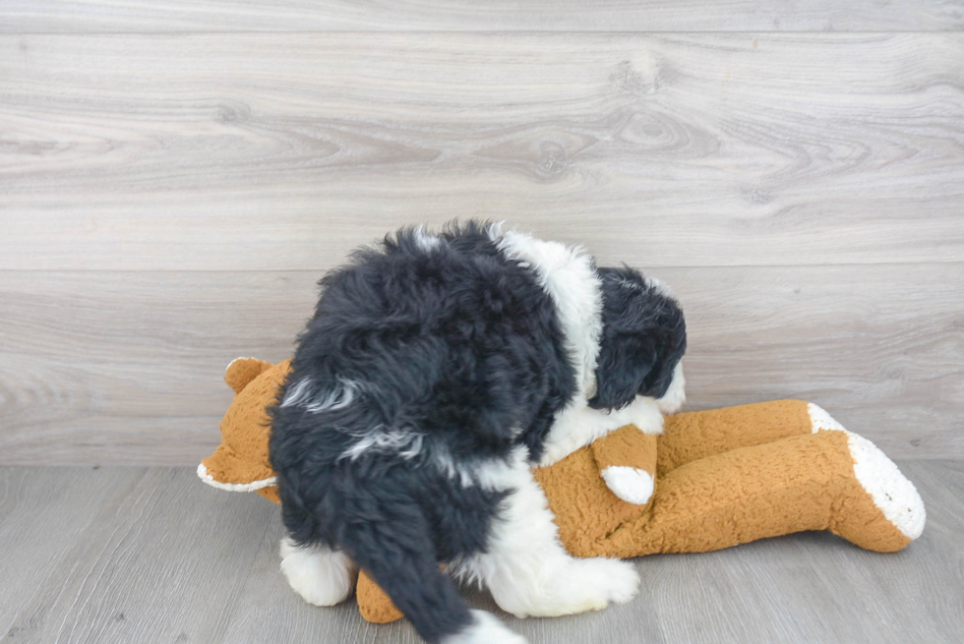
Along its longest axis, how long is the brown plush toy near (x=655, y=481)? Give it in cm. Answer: 62.0 cm end to end.
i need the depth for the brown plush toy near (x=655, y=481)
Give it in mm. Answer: It's about 789 mm away.
